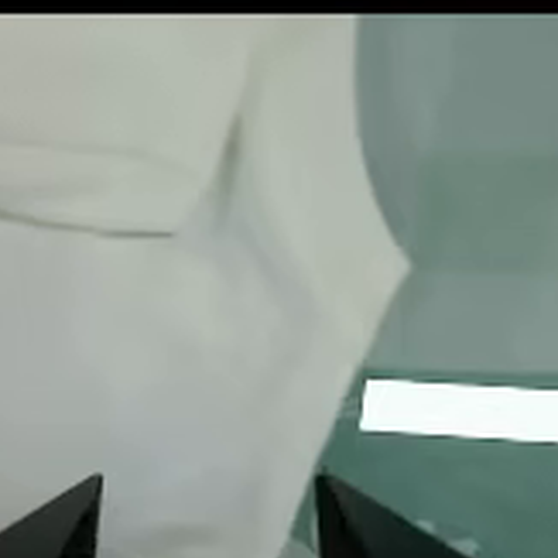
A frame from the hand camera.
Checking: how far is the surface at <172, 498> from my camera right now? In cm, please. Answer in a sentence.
The surface at <172, 498> is at a depth of 33.4cm.
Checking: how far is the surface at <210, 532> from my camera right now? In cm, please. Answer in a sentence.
The surface at <210, 532> is at a depth of 34.5cm.
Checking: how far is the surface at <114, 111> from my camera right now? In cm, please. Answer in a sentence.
The surface at <114, 111> is at a depth of 24.9cm.
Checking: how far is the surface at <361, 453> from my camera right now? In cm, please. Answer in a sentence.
The surface at <361, 453> is at a depth of 32.4cm.
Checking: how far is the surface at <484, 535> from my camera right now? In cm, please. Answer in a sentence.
The surface at <484, 535> is at a depth of 34.7cm.
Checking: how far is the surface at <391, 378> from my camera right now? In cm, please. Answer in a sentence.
The surface at <391, 378> is at a depth of 30.4cm.
